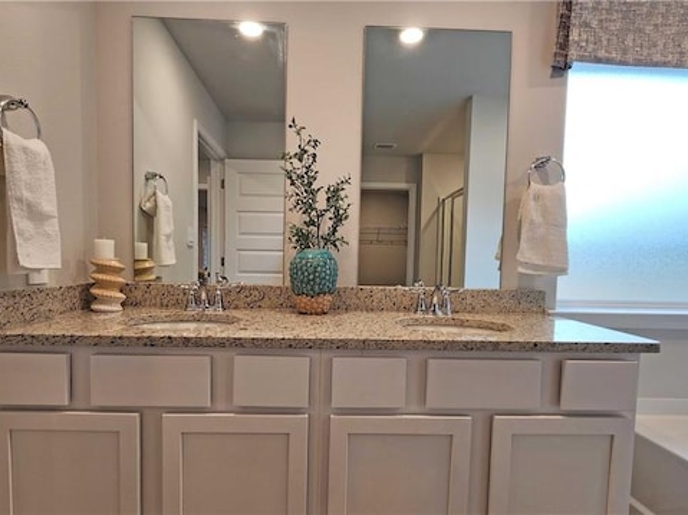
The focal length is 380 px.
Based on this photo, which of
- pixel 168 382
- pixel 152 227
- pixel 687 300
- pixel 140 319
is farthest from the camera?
pixel 687 300

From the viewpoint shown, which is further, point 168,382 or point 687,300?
point 687,300

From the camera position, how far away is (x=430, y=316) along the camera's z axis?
1475mm

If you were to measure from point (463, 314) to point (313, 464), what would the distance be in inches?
32.0

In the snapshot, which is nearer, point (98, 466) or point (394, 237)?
point (98, 466)

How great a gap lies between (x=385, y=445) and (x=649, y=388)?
1445 mm

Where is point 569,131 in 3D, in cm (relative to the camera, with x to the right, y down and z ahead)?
(101, -57, 175)

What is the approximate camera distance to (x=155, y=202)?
1.53 metres

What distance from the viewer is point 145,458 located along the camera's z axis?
3.39 feet

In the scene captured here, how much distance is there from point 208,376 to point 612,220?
1.84 m

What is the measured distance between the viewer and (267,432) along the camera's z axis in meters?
1.04

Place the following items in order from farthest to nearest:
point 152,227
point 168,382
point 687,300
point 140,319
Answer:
point 687,300 → point 152,227 → point 140,319 → point 168,382

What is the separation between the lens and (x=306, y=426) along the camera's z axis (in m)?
1.04

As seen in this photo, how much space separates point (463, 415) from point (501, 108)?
1209 mm

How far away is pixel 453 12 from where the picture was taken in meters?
1.54

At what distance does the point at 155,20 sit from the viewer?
1.48m

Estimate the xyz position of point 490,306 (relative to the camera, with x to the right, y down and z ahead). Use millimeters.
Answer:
(597, 201, 1576)

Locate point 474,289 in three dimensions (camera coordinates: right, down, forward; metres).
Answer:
(0.53, 0.13, 1.58)

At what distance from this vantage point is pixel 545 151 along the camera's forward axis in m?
1.59

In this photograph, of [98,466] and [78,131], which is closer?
[98,466]

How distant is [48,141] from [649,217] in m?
2.46

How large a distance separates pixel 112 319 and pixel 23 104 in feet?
2.23

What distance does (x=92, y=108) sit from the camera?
1.44 m
